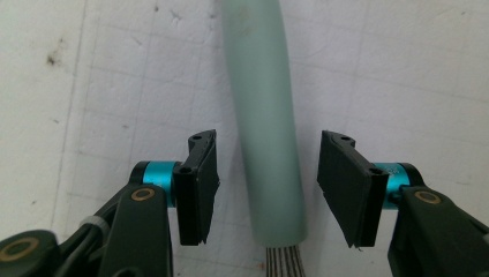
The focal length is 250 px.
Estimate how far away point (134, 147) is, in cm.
11.6
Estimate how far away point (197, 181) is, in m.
0.071
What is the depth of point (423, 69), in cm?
11.7
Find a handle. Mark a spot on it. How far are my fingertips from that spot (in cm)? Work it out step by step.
Where the fingertips would meet: at (265, 155), depth ≈ 11.4 cm
Handle: at (263, 87), depth ≈ 9.6 cm
Forward = object depth - fingertip depth = 9.6 - 11.4 = -1.8 cm
Right of the fingertips ≈ -0.2 cm
Down from the fingertips ≈ -2.7 cm
Distance = √(forward² + right² + down²) = √((-1.8)² + (-0.2)² + (-2.7)²) = 3.3 cm
